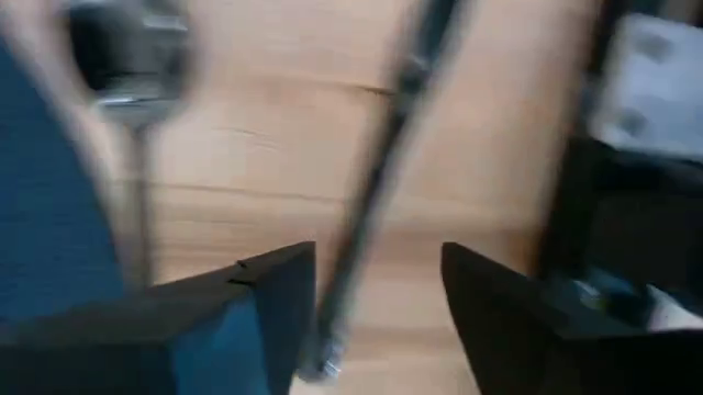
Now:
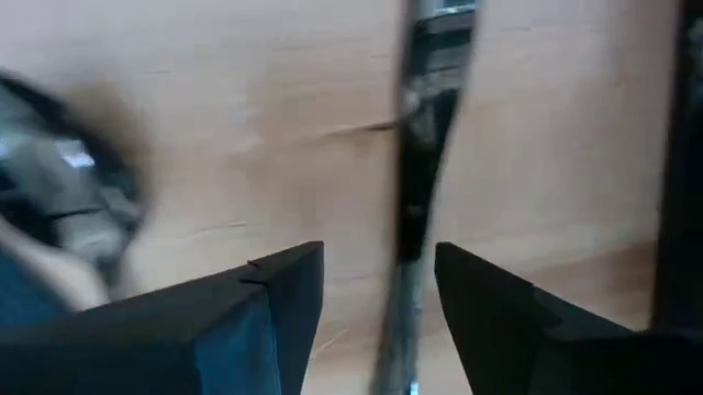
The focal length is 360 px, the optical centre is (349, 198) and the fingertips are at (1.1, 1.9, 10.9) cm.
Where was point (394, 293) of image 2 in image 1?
[352, 223]
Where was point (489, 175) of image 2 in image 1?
[437, 149]
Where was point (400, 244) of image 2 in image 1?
[367, 189]
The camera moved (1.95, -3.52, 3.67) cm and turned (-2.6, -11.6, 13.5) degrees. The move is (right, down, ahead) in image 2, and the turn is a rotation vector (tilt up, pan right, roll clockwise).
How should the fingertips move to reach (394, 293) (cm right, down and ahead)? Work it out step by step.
Same point in image 1: (352, 223)
Lens distortion: small
With the camera's turn undone = (352, 223) rotated by (2.6, 11.6, -13.5) degrees = (429, 197)
Disparity in y = 197 − 293 = -96 px
Pixels from centre = 197 − 198 = -1 px
Depth = (focal length × move down − pixels from centre × move ahead) ÷ disparity = (360 × (-3.52) − (-1) × 3.67) ÷ (-96) = (-1267.2 − (-3.67)) ÷ (-96) = -1263.53 ÷ (-96) = 13.2 cm
Right of the camera = (x − centre x) × depth ÷ focal length = (394 − 349) × 13.2 ÷ 360 = 1.6 cm
Down from the camera = (y − centre y) × depth ÷ focal length = (293 − 198) × 13.2 ÷ 360 = 3.5 cm
Offset = (right, down, depth) − fingertips = (1.6, 3.5, 13.2) − (1.1, 1.9, 10.9) = (0.5, 1.6, 2.3) cm
Would the fingertips close on that exact spot? no
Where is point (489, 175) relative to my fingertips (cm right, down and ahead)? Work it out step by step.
Same point in image 1: (437, 149)
Lens distortion: small
With the camera's turn undone = (437, 149) rotated by (2.6, 11.6, -13.5) degrees = (502, 98)
Disparity in y = 98 − 175 = -77 px
Pixels from centre = 98 − 198 = -100 px
Depth = (focal length × move down − pixels from centre × move ahead) ÷ disparity = (360 × (-3.52) − (-100) × 3.67) ÷ (-77) = (-1267.2 − (-367)) ÷ (-77) = -900.2 ÷ (-77) = 11.7 cm
Right of the camera = (x − centre x) × depth ÷ focal length = (489 − 349) × 11.7 ÷ 360 = 4.5 cm
Down from the camera = (y − centre y) × depth ÷ focal length = (175 − 198) × 11.7 ÷ 360 = -0.7 cm
Offset = (right, down, depth) − fingertips = (4.5, -0.7, 11.7) − (1.1, 1.9, 10.9) = (3.4, -2.6, 0.8) cm
Would the fingertips close on that exact spot? no
